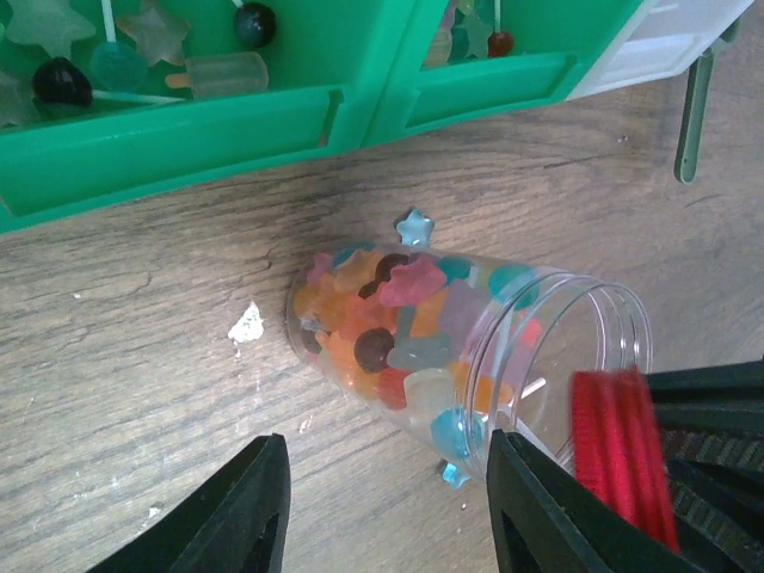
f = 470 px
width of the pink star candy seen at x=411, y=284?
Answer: I'd put it at 21 mm.
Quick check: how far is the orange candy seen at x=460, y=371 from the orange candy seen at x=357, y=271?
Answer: It's about 62 mm.
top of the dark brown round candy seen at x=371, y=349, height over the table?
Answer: Its top is 68 mm up.
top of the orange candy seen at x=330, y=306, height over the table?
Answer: Its top is 40 mm up.
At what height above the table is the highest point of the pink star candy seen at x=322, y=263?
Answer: Its top is 17 mm up.
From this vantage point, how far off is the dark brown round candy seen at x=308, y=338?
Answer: Its depth is about 183 mm.
